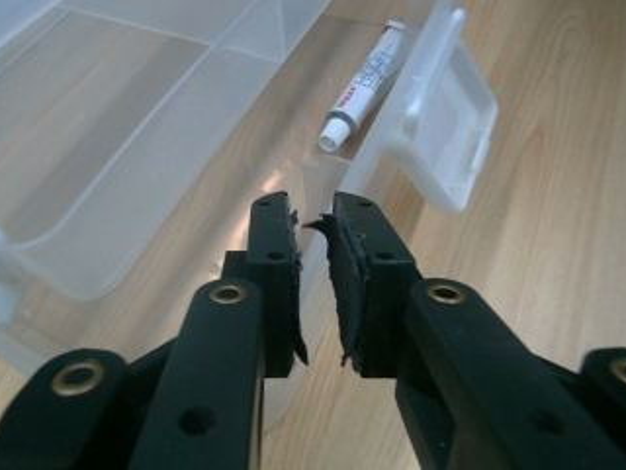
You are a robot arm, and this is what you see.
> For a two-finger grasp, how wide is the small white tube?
Approximately 20 mm.
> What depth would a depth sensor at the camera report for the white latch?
Approximately 189 mm.
